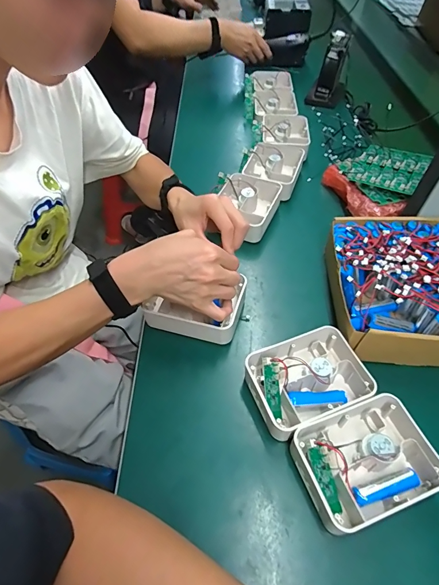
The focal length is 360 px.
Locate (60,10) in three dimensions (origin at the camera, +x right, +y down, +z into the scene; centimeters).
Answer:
(-14.3, -25.3, 32.0)

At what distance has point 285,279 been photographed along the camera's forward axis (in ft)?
1.886

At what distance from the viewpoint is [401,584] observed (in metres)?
0.321

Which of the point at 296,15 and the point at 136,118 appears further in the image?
the point at 136,118

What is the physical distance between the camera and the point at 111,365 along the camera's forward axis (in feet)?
2.241

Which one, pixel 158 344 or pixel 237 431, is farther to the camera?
pixel 158 344

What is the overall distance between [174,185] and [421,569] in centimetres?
54.8

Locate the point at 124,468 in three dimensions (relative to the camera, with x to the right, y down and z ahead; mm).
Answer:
(-103, 191, 388)

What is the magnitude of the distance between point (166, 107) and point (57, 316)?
1000mm

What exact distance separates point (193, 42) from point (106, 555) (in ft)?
3.504

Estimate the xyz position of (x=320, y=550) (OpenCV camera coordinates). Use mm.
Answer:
(97, 246, 341)

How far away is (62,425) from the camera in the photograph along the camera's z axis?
1.911 ft

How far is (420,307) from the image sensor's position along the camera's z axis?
478 millimetres

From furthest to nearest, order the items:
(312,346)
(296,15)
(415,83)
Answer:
(415,83) > (296,15) > (312,346)

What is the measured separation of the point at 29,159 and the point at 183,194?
227 mm

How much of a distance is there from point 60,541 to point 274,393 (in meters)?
0.245

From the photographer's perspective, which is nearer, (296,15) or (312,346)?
(312,346)

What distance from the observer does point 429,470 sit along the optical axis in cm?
35.4

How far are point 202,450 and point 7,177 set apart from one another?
1.439ft

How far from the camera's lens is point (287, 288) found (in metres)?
0.561

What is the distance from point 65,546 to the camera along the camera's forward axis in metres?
0.281

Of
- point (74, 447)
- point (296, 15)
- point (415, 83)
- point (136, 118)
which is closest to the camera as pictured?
point (74, 447)

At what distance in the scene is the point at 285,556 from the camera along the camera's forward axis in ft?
1.121
